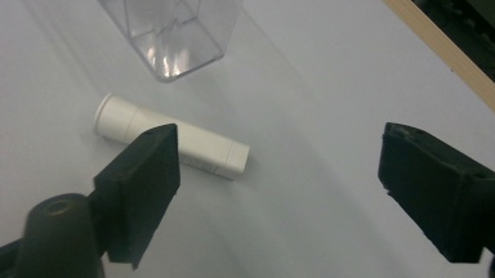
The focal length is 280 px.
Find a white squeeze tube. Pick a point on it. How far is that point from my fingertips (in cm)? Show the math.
Where the fingertips would meet: at (275, 139), depth ≈ 11.2 cm
White squeeze tube: at (210, 152), depth ≈ 16.4 cm
Ahead = object depth − fingertip depth = 16.4 − 11.2 = 5.2 cm
Right of the fingertips ≈ -3.4 cm
Down from the fingertips ≈ 1.1 cm
Straight-line distance = √(ahead² + right² + down²) = √(5.2² + (-3.4)² + 1.1²) = 6.3 cm
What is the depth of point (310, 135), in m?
0.22
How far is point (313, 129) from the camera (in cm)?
22.1
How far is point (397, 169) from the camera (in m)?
0.09
